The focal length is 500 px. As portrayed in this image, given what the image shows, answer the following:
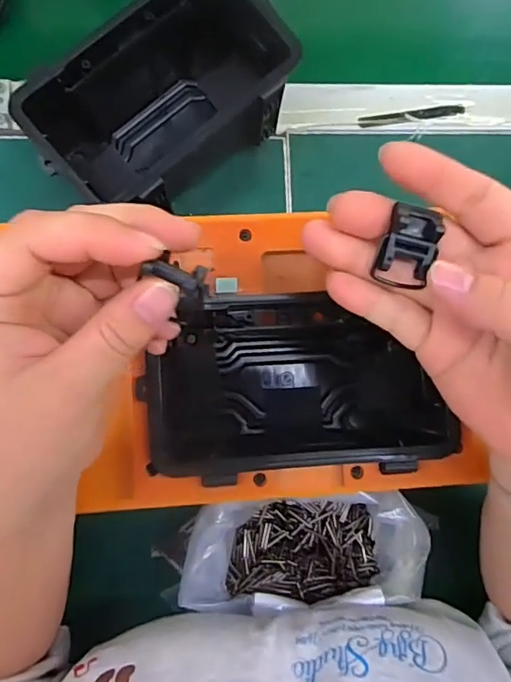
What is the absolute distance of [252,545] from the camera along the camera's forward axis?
351 millimetres

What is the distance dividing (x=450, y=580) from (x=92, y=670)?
0.254 metres

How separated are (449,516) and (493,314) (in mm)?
265

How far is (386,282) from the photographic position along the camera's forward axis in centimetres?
20.5

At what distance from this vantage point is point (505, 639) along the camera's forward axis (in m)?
0.314

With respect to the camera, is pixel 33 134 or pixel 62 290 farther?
pixel 33 134

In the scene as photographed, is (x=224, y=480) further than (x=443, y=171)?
Yes

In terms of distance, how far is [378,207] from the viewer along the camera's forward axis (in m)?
0.194

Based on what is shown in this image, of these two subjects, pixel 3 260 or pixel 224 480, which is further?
pixel 224 480

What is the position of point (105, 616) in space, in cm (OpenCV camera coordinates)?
(-11.4, 20.9, 37.9)

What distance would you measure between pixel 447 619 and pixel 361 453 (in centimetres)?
13.3

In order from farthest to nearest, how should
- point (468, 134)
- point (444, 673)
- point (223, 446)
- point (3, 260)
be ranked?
1. point (468, 134)
2. point (223, 446)
3. point (444, 673)
4. point (3, 260)

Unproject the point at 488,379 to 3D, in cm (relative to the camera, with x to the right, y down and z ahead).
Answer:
(9.6, 1.6, 20.5)

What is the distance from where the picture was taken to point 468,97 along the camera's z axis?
427 millimetres

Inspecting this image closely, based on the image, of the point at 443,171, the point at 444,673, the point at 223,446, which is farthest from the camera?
the point at 223,446

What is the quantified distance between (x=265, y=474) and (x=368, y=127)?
0.291m

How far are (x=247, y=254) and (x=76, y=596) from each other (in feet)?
0.939

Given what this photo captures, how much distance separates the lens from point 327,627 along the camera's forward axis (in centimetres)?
29.6

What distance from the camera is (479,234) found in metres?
0.201

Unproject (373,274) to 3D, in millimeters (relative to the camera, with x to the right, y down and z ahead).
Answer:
(48, -27, 202)

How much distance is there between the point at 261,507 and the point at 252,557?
1.37 inches

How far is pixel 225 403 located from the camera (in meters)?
0.359

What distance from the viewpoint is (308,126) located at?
0.404 metres
